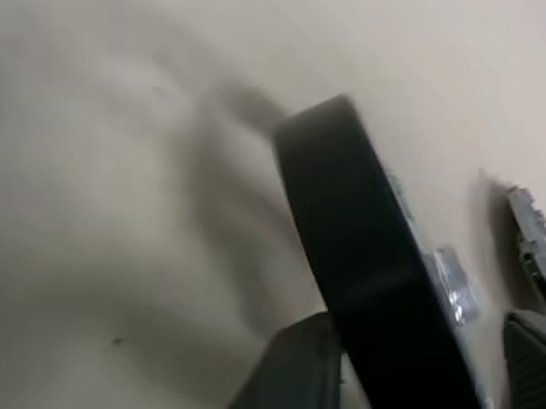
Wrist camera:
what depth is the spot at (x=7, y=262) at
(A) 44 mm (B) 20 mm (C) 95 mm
C

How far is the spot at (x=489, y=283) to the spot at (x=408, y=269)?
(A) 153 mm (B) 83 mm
A

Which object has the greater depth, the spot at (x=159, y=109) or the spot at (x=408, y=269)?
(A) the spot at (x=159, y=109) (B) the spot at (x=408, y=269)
A

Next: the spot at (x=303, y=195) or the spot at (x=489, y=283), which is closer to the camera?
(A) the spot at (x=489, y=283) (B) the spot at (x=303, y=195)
B

